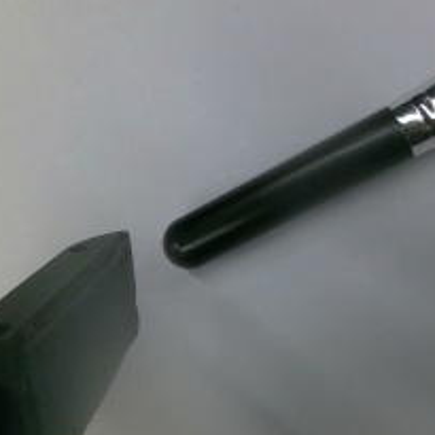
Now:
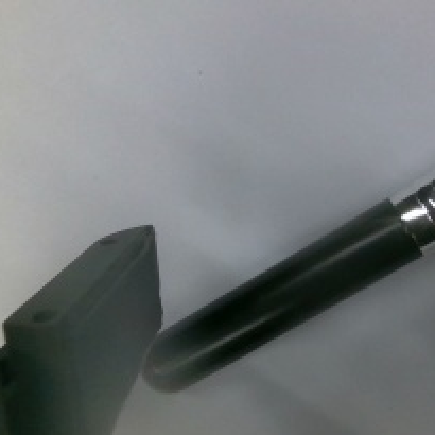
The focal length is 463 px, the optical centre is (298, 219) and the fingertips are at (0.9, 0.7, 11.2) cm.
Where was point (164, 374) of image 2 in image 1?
[180, 250]
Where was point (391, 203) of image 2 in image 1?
[389, 109]
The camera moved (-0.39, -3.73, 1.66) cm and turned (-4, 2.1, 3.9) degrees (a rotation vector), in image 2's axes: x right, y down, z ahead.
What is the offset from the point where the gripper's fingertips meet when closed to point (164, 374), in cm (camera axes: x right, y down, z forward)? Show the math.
Same point in image 1: (180, 250)
Lens distortion: small
Without the rotation = (180, 250) rotated by (4, -2.1, -3.9) degrees = (163, 226)
Parallax in y = 226 - 374 = -148 px
Pixels from centre = 226 - 219 = 7 px
Depth = (focal length × move down - pixels from centre × move ahead) / parallax = (463 × (-3.73) - 7 × 1.66) / (-148) = (-1726.99 - 11.62) / (-148) = -1738.61 / (-148) = 11.7 cm
Right of the camera = (x - centre x) × depth / focal length = (164 - 298) × 11.7 / 463 = -3.4 cm
Down from the camera = (y - centre y) × depth / focal length = (374 - 219) × 11.7 / 463 = 3.9 cm
From the fingertips = (right, down, depth) - fingertips = (-3.4, 3.9, 11.7) - (0.9, 0.7, 11.2) = (-4.3, 3.2, 0.5) cm
Between the fingers? no
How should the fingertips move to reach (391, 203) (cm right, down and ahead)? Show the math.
Same point in image 1: (389, 109)
Lens distortion: small
Without the rotation = (389, 109) rotated by (4, -2.1, -3.9) degrees = (364, 70)
Parallax in y = 70 - 203 = -133 px
Pixels from centre = 70 - 219 = -149 px
Depth = (focal length × move down - pixels from centre × move ahead) / parallax = (463 × (-3.73) - (-149) × 1.66) / (-133) = (-1726.99 - (-247.34)) / (-133) = -1479.65 / (-133) = 11.1 cm
Right of the camera = (x - centre x) × depth / focal length = (391 - 298) × 11.1 / 463 = 2.2 cm
Down from the camera = (y - centre y) × depth / focal length = (203 - 219) × 11.1 / 463 = -0.4 cm
From the fingertips = (right, down, depth) - fingertips = (2.2, -0.4, 11.1) - (0.9, 0.7, 11.2) = (1.3, -1.1, -0.1) cm
Between the fingers? maybe
